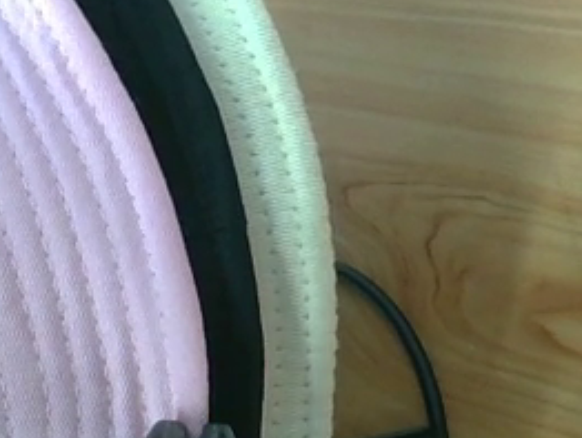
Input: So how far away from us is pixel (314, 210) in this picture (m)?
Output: 0.150 m.
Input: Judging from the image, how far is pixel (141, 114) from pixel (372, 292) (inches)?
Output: 5.3 in.
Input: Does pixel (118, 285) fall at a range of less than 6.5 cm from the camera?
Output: Nope.
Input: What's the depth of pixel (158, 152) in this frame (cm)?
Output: 14.7 cm.
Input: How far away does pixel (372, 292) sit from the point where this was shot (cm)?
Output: 26.7 cm.
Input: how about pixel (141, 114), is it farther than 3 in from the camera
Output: Yep.
